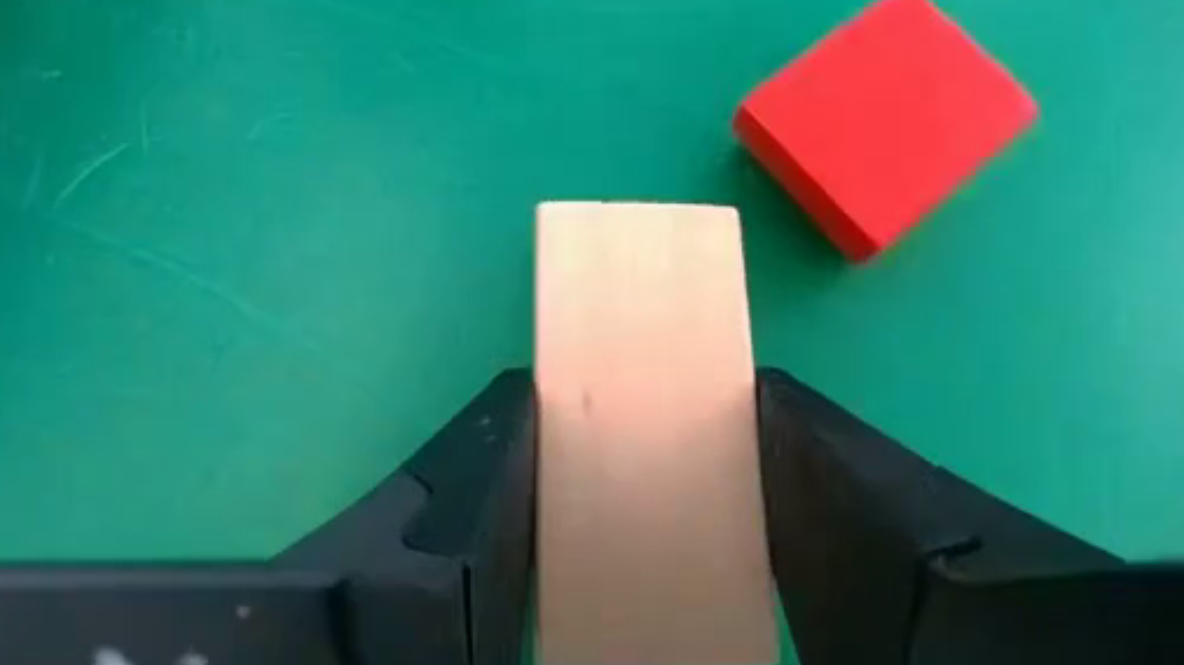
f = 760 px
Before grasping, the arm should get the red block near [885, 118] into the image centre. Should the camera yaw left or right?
Right.
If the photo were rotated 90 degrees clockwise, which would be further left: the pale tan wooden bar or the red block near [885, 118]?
The pale tan wooden bar.
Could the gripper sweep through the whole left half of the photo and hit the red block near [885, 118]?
No.
